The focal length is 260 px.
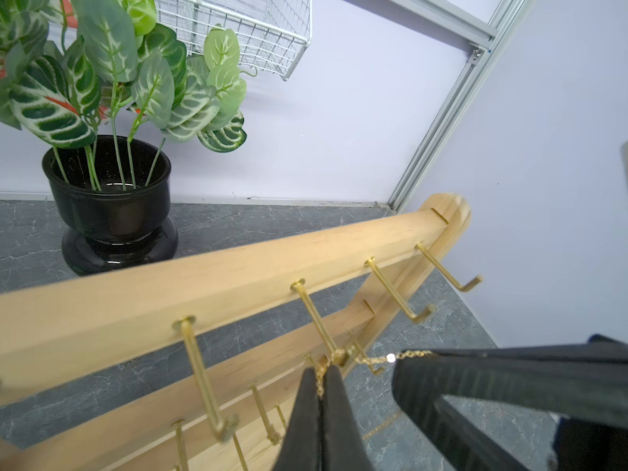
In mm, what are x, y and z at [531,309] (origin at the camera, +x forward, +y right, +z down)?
(492, 404, 128)

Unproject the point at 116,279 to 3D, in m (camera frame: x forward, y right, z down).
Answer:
(0.071, -0.053, 0.011)

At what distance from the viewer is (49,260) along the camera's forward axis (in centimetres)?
34.2

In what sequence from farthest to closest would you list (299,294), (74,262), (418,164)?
(418,164), (74,262), (299,294)

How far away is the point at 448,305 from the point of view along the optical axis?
1.757ft

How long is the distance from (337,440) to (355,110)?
0.567 meters

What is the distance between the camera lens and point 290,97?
48.1cm

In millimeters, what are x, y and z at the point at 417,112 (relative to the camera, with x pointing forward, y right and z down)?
(609, 239, -266)

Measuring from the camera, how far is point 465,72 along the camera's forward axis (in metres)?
0.575

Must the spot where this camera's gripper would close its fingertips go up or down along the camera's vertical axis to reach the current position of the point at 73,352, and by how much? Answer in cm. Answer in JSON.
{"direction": "up", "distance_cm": 2.3}

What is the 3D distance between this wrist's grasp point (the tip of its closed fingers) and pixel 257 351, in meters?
0.083

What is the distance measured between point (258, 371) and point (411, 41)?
0.580 m

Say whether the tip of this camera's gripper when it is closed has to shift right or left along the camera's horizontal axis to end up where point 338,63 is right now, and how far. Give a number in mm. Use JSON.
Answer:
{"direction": "right", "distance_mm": 44}

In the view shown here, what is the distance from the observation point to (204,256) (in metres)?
0.084

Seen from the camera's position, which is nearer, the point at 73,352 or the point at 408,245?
the point at 73,352

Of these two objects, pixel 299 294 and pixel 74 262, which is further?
pixel 74 262

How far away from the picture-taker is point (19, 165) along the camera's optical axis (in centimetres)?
38.7

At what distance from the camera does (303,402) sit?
0.076 metres

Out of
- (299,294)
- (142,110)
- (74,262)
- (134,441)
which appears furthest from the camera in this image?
(74,262)

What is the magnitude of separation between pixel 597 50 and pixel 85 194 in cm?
71.9

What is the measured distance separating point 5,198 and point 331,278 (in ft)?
1.748

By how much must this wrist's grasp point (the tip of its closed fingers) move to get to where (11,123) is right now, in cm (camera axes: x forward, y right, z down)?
(6.3, -18.3, -11.3)

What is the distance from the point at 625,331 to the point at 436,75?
1.727ft

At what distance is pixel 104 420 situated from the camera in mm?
128

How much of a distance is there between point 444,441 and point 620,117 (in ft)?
1.887

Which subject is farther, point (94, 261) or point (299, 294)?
point (94, 261)

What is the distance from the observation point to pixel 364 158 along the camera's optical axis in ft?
2.094
